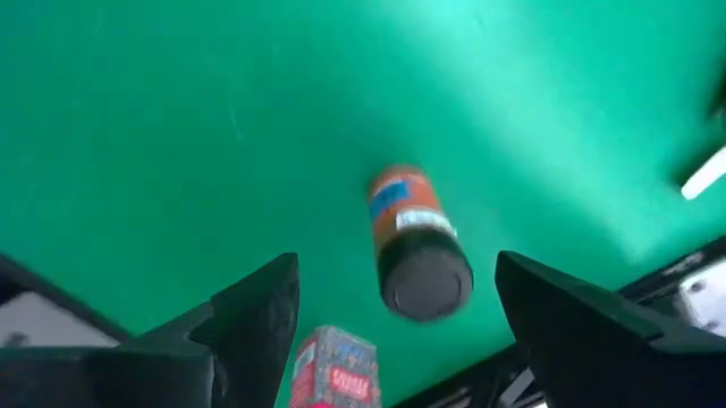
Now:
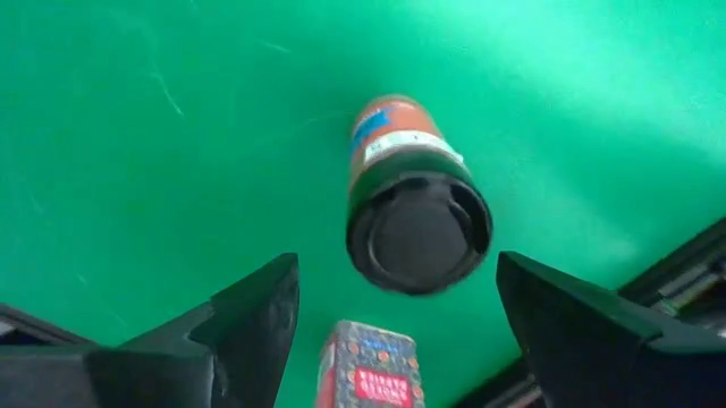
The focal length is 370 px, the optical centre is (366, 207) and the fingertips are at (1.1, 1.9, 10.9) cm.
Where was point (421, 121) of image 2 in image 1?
[430, 197]
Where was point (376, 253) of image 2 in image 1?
[398, 296]
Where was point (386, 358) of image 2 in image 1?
[353, 361]
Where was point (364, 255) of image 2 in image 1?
[392, 298]
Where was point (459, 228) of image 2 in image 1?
[454, 286]
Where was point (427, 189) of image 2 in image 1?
[440, 260]
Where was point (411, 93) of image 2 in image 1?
[420, 163]
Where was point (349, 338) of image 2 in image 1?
[327, 341]
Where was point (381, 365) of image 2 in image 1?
[350, 366]
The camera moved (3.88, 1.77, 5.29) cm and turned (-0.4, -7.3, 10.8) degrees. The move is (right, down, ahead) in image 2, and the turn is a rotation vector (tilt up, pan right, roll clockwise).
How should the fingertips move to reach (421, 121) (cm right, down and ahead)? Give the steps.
Same point in image 1: (430, 197)
Lens distortion: small
Without the rotation = (430, 197) rotated by (0.4, 7.3, -10.8) degrees = (476, 177)
Parallax in y = 177 - 121 = 56 px
Pixels from centre = 177 - 207 = -30 px
Depth = (focal length * move down - pixels from centre * move ahead) / parallax = (370 * 1.77 - (-30) * 5.29) / 56 = (654.9 - (-158.7)) / 56 = 813.6 / 56 = 14.5 cm
Right of the camera = (x - centre x) * depth / focal length = (421 - 366) * 14.5 / 370 = 2.2 cm
Down from the camera = (y - centre y) * depth / focal length = (121 - 207) * 14.5 / 370 = -3.4 cm
From the fingertips = (right, down, depth) - fingertips = (2.2, -3.4, 14.5) - (1.1, 1.9, 10.9) = (1.1, -5.3, 3.6) cm
Would closing now pinch that exact spot? no
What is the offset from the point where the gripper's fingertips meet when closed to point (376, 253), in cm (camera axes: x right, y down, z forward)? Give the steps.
Same point in image 1: (398, 296)
Lens distortion: small
Without the rotation = (398, 296) rotated by (0.4, 7.3, -10.8) degrees = (462, 283)
Parallax in x = 462 - 376 = 86 px
Pixels from centre = 462 - 366 = 96 px
Depth = (focal length * move right - pixels from centre * move ahead) / parallax = (370 * 3.88 - 96 * 5.29) / 86 = (1435.6 - 507.84) / 86 = 927.76 / 86 = 10.8 cm
Right of the camera = (x - centre x) * depth / focal length = (376 - 366) * 10.8 / 370 = 0.3 cm
Down from the camera = (y - centre y) * depth / focal length = (253 - 207) * 10.8 / 370 = 1.3 cm
From the fingertips = (right, down, depth) - fingertips = (0.3, 1.3, 10.8) - (1.1, 1.9, 10.9) = (-0.8, -0.6, -0.1) cm
Would closing now pinch that exact spot? yes
